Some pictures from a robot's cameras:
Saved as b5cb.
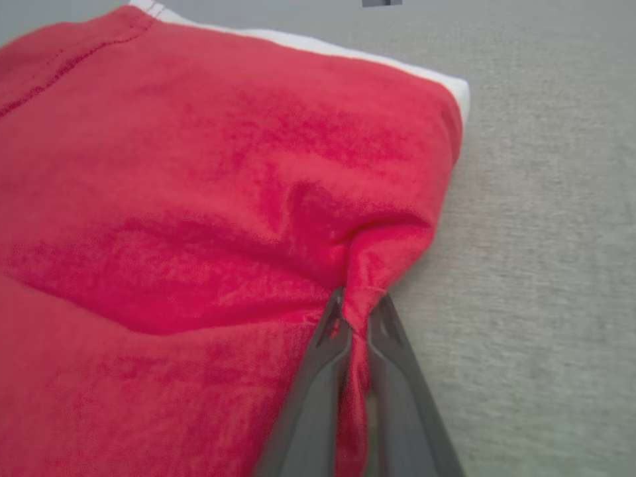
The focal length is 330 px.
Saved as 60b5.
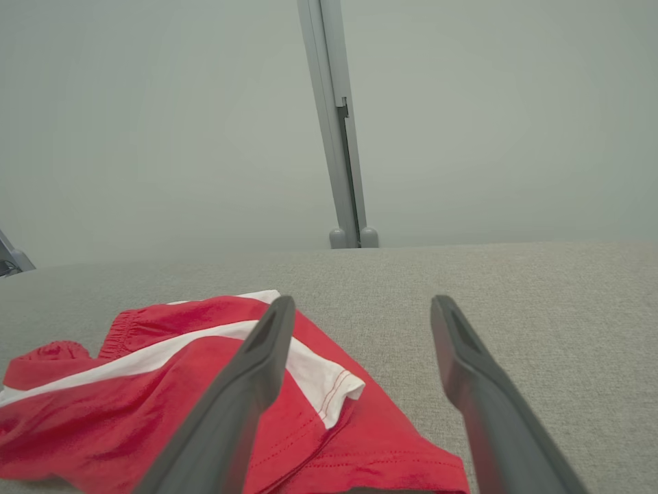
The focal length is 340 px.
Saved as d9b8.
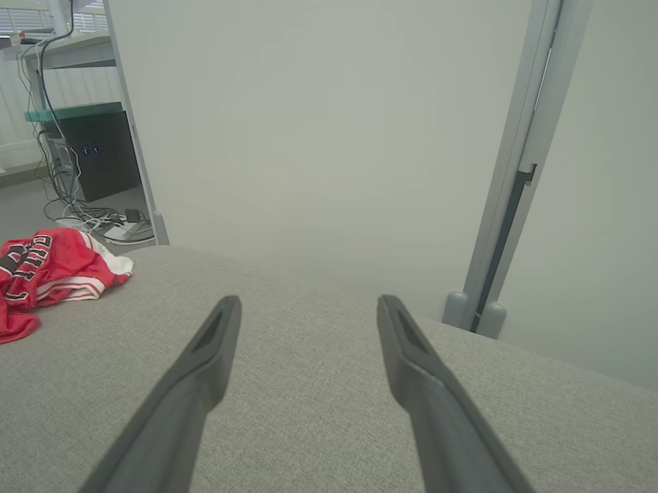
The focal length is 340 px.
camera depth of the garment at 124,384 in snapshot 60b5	21.3 cm
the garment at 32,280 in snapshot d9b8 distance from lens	39.4 cm
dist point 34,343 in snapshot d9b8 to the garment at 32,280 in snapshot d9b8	9.4 cm
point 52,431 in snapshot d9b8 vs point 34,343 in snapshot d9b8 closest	point 52,431 in snapshot d9b8
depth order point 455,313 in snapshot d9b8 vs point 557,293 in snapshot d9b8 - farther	point 455,313 in snapshot d9b8
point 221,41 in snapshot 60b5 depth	63.4 cm
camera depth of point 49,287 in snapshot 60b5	49.1 cm
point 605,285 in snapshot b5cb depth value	8.1 cm
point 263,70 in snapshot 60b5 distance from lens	64.2 cm
